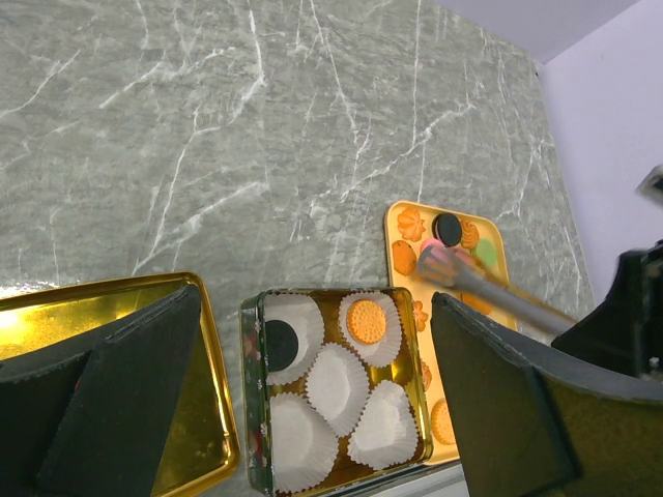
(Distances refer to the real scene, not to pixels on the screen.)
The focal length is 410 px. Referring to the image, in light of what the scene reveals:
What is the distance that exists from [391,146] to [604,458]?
52.1 centimetres

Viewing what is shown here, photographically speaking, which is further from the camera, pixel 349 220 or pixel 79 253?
pixel 349 220

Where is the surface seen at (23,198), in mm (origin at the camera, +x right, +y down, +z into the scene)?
(-239, -41, 313)

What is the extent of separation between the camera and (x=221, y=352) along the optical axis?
14.06 inches

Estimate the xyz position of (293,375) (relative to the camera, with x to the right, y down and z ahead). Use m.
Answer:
(-0.033, 0.112, 0.365)

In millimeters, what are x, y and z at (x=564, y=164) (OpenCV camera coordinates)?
(484, -181, 832)

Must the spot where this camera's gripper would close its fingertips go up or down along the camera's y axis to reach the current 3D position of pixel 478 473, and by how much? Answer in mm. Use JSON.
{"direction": "down", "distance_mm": 39}

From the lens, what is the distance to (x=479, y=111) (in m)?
0.689

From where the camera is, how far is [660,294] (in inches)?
11.05

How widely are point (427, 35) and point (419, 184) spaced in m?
0.287

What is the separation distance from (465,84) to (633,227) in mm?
411

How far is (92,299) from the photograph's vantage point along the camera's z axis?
31.9cm

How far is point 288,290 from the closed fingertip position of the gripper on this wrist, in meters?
0.212

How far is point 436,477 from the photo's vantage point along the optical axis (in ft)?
1.477

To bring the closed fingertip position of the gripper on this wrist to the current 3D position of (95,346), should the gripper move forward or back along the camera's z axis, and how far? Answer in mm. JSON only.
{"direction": "back", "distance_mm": 59}

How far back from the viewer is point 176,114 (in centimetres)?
39.8

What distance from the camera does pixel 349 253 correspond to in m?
0.466

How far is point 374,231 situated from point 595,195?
0.571 metres

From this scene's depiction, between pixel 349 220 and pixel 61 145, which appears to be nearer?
pixel 61 145

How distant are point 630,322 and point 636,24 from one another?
747 mm

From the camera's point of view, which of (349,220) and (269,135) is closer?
(269,135)

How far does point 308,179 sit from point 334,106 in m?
0.118

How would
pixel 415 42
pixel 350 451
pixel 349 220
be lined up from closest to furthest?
pixel 350 451
pixel 349 220
pixel 415 42

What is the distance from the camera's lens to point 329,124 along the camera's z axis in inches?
19.69

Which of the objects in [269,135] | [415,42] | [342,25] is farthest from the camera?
[415,42]

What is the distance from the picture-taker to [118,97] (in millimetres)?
372

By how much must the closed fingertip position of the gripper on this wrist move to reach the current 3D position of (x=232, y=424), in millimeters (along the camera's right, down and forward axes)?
(-79, 132, 200)
